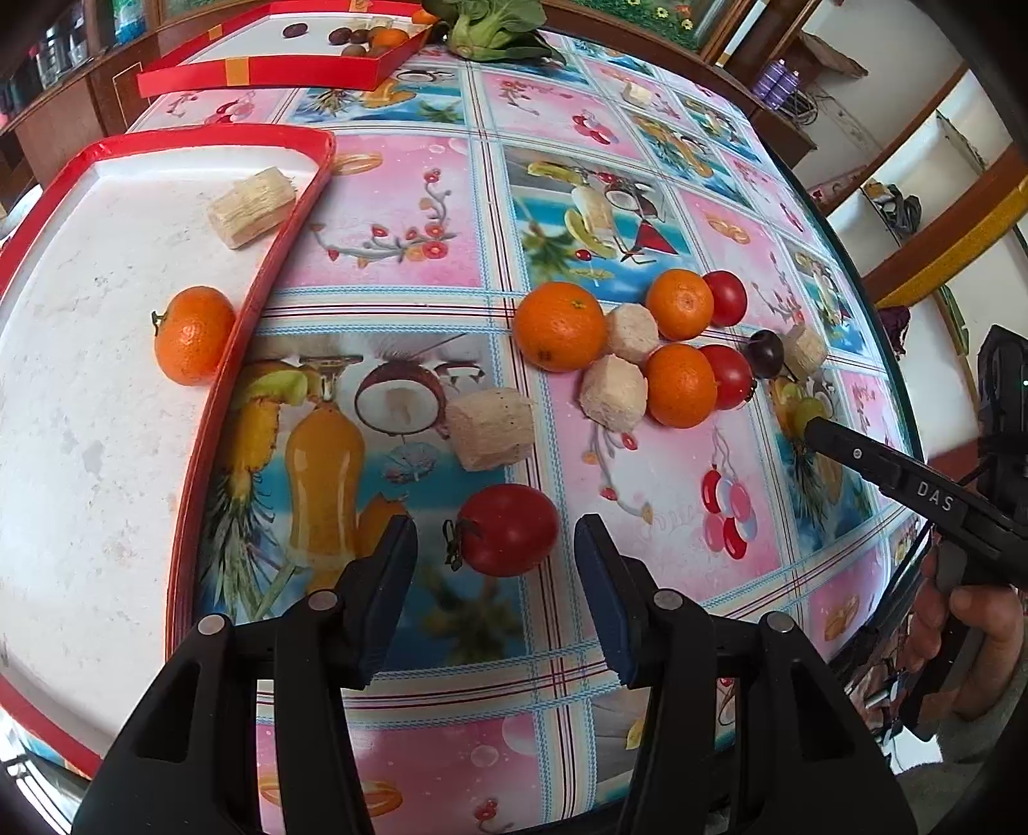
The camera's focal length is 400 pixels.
If this photo were rotated a quarter turn anticlockwise, which part would the dark plum end up in, bottom or top? Answer: top
Which half of the photo should I crop off to remove the dark plum, right or left? Answer: right
Towing the dark plum and the red tomato at column 507, row 529 away from the lens together, is the dark plum the trailing one? Answer: no
Rejecting the object shown higher in the frame, which of the red tomato at column 507, row 529 or the dark plum would be chosen? Answer: the red tomato
Cutting a taut straight cable from the camera to each object, which object, the dark plum or the red tomato at column 507, row 529, gets the shorter cable? Answer: the red tomato
